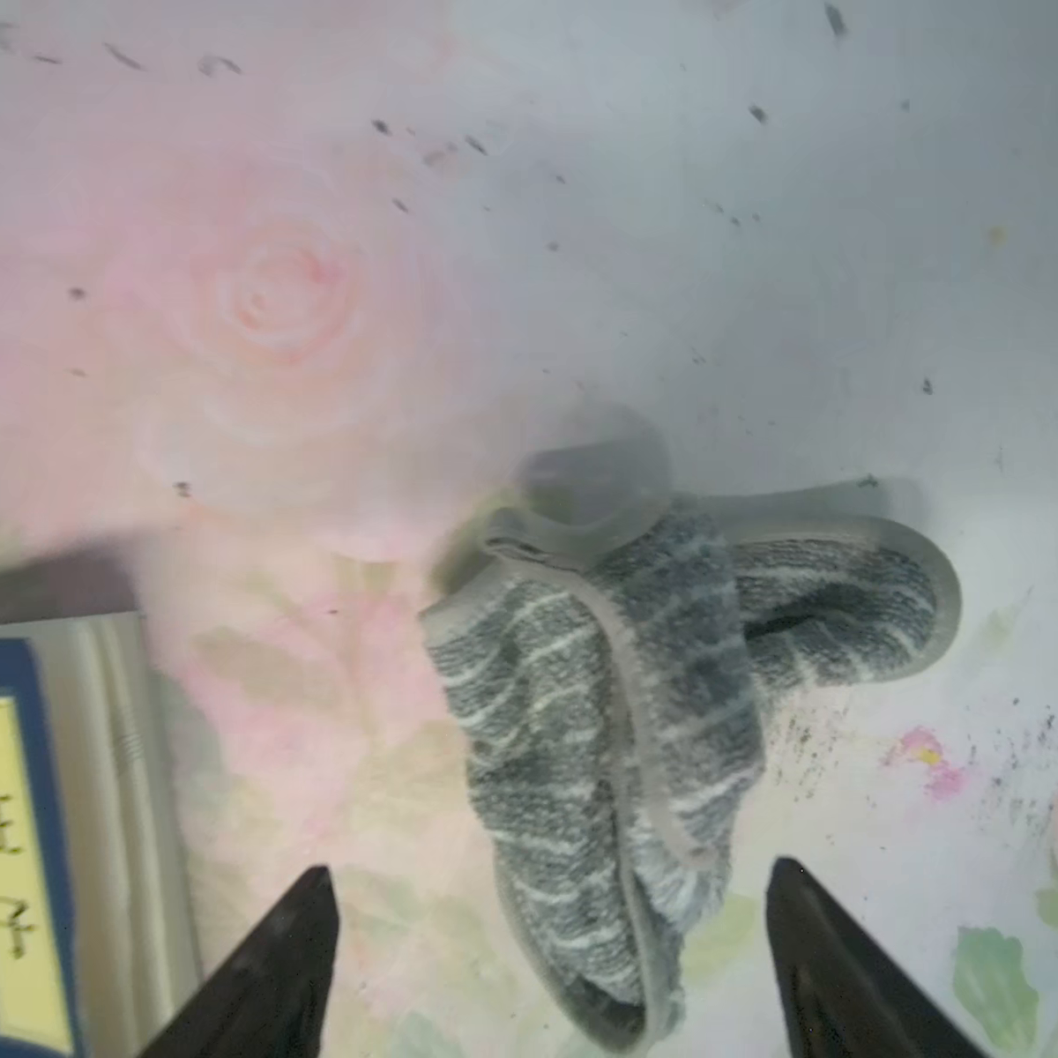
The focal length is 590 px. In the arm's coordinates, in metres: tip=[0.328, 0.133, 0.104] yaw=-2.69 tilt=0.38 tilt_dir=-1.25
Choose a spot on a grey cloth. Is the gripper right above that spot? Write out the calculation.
Grey cloth: pixel (619, 651)
Where the gripper would land: (531, 701)
Error right in the image ≈ 0.021 m
Error up in the image ≈ 0.020 m
Image right, in the arm's axes = (cos(yaw), sin(yaw)) = (cos(-2.69), sin(-2.69)) = (-0.900, -0.436)
Image up, in the arm's axes = (-sin(yaw), cos(yaw)) = (0.436, -0.900)
Move = error right × image right + error up × image up = 0.021 × (-0.900, -0.436) + 0.020 × (0.436, -0.900) = (-0.010, -0.027) m
Target = tip + move = (0.328, 0.133) + (-0.010, -0.027) = (0.318, 0.106) m
Length of the move = √((-0.010)² + (-0.027)²) = 0.029 m
Lined up (within 0.02 m)? 0.029 ≥ 0.02, so no
